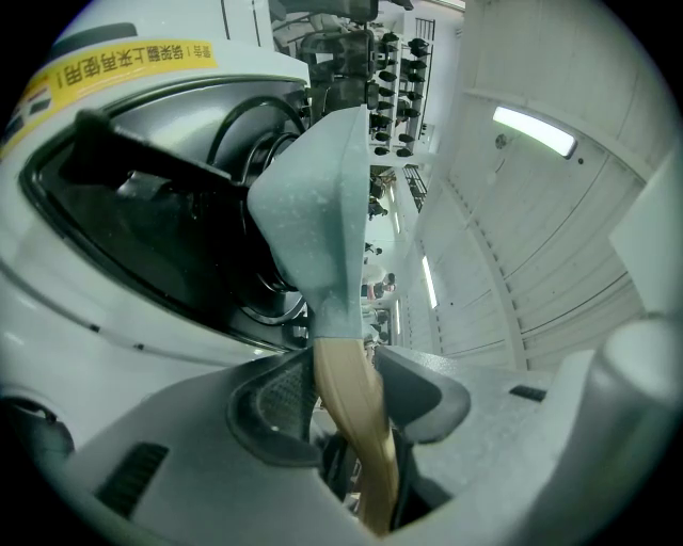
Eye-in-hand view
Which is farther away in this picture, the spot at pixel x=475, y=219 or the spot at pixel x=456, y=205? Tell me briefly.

The spot at pixel x=456, y=205, by depth.

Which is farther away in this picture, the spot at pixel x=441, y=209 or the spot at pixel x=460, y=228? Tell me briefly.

The spot at pixel x=441, y=209, by depth.

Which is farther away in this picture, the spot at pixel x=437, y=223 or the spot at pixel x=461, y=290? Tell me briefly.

The spot at pixel x=437, y=223, by depth.

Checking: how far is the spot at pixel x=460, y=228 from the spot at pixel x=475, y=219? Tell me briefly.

Roughly 1.4 ft in a straight line.

